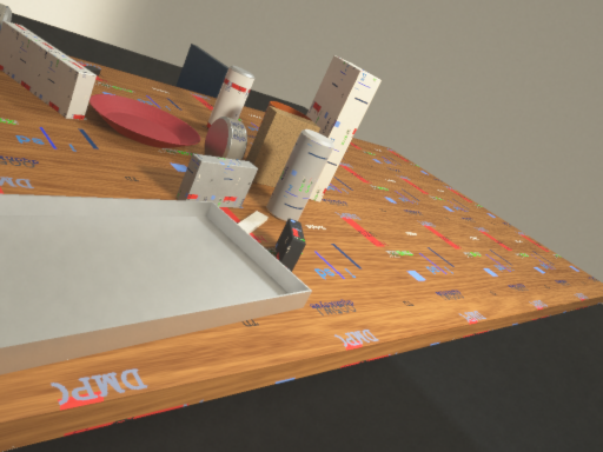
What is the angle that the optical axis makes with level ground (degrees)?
20°
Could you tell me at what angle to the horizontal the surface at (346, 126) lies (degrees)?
90°
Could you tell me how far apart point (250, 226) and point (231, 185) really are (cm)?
6.5 cm
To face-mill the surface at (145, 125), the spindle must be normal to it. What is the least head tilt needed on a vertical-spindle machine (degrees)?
1°
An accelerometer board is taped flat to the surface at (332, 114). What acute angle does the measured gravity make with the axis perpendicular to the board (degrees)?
89°
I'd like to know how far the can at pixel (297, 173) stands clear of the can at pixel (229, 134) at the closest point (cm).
8.1 cm
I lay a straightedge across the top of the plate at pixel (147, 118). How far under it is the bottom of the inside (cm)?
1.9 cm
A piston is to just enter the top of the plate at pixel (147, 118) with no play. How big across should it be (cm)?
17.6 cm
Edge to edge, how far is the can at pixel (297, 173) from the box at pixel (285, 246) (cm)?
8.9 cm
